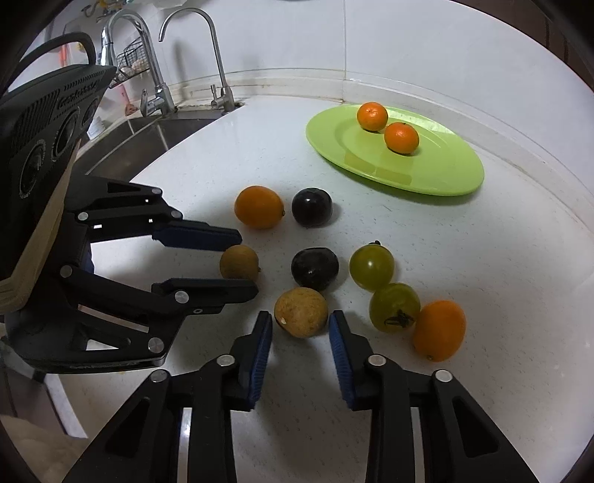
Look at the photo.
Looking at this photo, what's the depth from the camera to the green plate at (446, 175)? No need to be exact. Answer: About 191 millimeters
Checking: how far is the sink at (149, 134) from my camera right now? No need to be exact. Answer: About 480 millimeters
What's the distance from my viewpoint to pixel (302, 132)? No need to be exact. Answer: About 268 millimeters
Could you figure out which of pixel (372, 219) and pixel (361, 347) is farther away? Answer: Pixel (372, 219)
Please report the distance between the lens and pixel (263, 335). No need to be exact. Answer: About 96 millimeters
